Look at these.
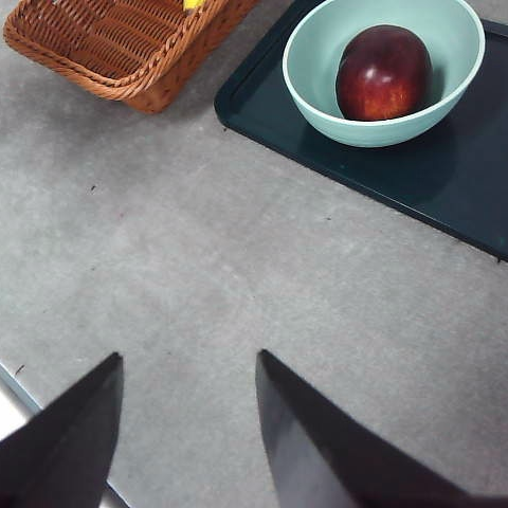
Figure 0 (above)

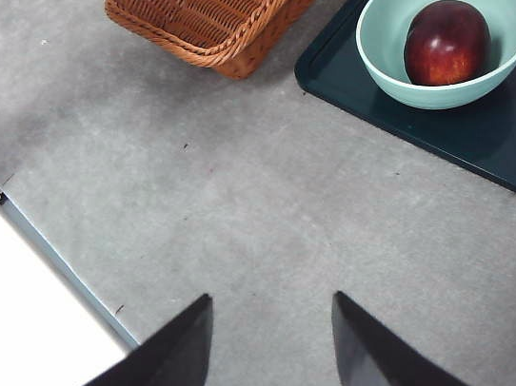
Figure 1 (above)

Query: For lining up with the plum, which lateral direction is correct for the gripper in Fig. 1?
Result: Right
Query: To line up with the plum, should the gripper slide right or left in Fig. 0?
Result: Right
